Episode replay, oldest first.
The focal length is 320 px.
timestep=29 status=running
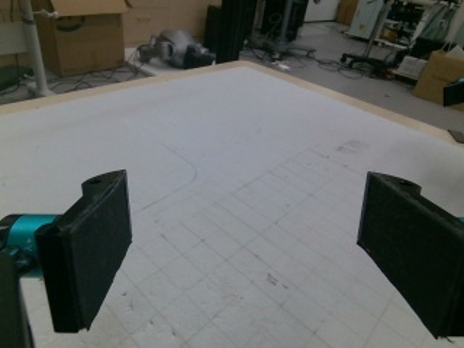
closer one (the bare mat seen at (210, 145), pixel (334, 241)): pixel (334, 241)
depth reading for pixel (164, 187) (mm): 279
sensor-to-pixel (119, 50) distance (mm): 2341
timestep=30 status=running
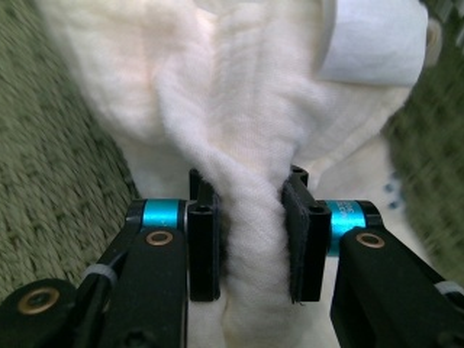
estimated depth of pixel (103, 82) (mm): 95
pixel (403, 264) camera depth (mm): 66
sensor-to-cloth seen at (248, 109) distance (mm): 97
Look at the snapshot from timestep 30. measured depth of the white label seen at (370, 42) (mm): 95
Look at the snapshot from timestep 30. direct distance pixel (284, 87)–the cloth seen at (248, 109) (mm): 13
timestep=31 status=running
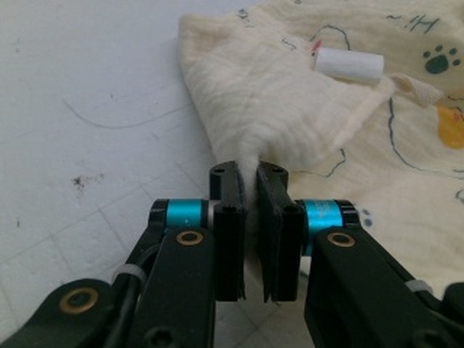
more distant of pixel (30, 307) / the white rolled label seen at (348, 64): white rolled label seen at (348, 64)
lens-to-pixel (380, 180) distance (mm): 154
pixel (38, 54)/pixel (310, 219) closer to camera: pixel (310, 219)
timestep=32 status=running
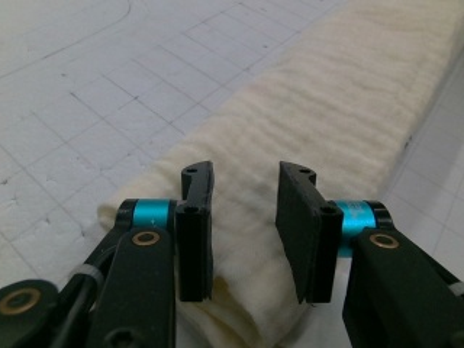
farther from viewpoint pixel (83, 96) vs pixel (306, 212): pixel (83, 96)
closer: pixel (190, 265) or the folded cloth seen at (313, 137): pixel (190, 265)
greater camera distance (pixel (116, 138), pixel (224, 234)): pixel (116, 138)
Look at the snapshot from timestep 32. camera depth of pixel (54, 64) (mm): 161
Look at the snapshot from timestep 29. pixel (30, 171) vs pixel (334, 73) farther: pixel (334, 73)
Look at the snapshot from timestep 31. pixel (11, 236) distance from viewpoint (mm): 113
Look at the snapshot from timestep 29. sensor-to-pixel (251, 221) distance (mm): 261
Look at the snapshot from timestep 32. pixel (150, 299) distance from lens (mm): 54
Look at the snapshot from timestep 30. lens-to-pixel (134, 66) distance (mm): 99
